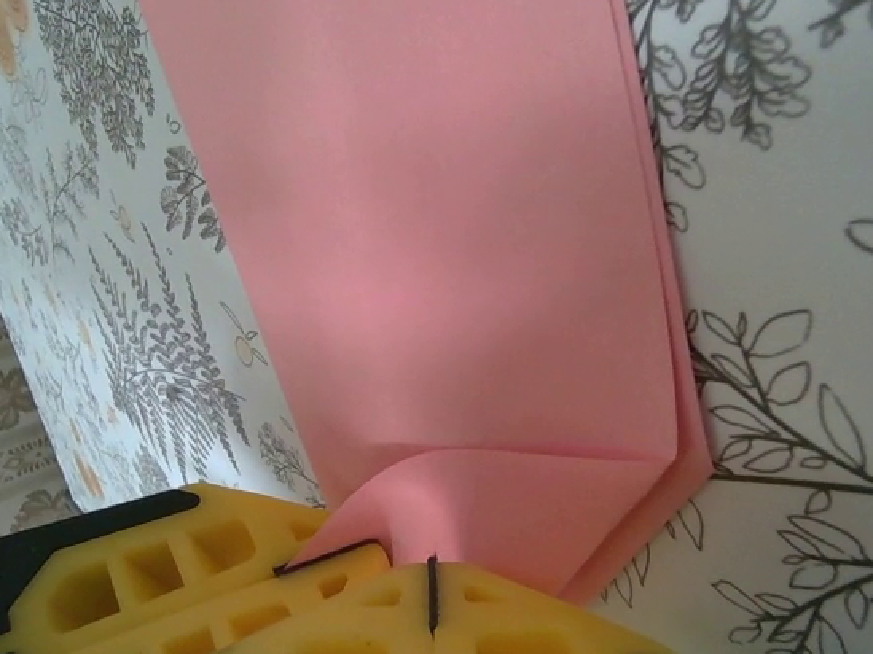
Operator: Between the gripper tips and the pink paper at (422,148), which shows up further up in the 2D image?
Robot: the pink paper at (422,148)
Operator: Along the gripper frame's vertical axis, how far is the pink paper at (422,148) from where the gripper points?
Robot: 62 millimeters up
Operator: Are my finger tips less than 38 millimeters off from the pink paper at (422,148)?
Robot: no
